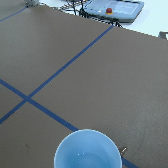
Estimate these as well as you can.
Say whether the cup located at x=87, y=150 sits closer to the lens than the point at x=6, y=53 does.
yes
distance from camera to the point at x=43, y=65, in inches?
~17.0 in
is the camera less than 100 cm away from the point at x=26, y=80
yes
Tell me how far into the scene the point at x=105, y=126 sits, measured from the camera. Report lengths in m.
~0.305 m
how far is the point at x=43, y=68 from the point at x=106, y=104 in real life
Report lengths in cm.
~19.6 cm
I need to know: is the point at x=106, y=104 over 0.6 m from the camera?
no
